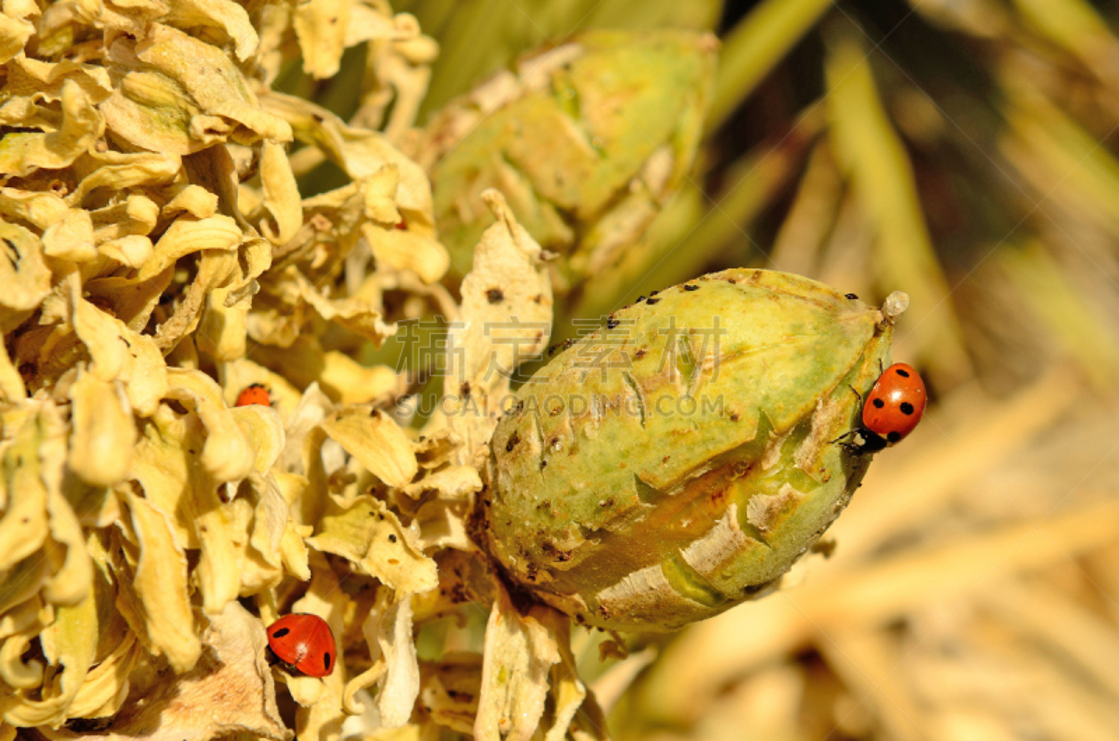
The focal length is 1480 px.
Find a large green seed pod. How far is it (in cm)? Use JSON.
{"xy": [684, 450], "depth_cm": 10.3}
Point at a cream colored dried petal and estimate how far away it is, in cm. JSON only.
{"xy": [494, 327], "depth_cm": 12.4}
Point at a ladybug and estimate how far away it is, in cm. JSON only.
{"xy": [890, 410], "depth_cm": 10.7}
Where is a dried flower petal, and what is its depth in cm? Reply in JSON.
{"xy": [375, 443], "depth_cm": 11.5}
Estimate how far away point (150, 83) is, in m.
0.109
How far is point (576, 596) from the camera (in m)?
0.114
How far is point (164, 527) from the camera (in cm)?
10.1
